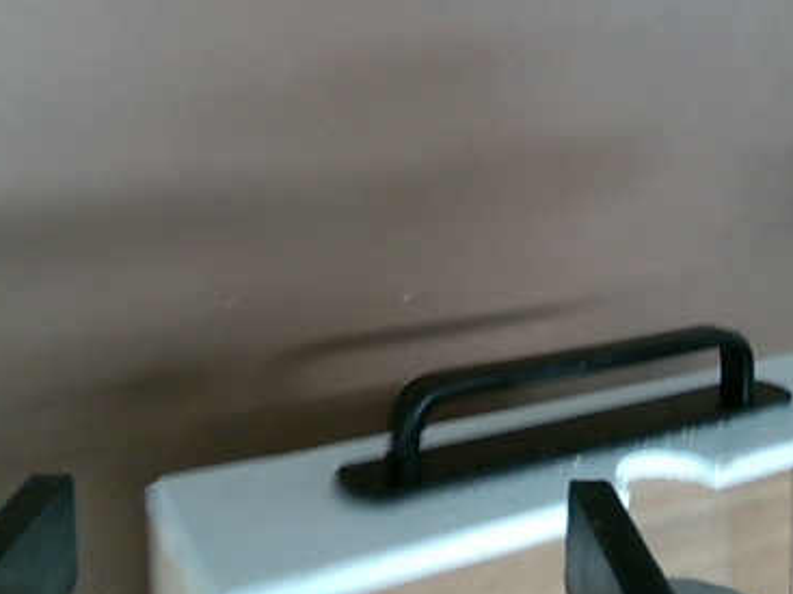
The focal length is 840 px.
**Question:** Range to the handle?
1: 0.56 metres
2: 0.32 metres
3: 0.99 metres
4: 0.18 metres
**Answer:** 2: 0.32 metres

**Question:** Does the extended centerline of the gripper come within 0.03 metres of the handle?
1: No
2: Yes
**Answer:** 1: No

